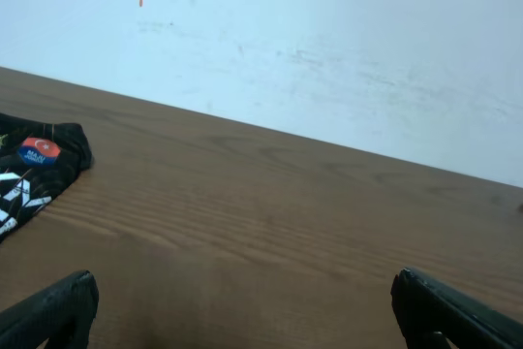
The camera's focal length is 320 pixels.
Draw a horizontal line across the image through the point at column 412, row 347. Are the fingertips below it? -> No.
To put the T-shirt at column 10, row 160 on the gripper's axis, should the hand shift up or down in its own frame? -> Down.
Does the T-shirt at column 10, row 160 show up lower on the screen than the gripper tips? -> No.
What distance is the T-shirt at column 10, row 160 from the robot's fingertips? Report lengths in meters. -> 0.340 m.
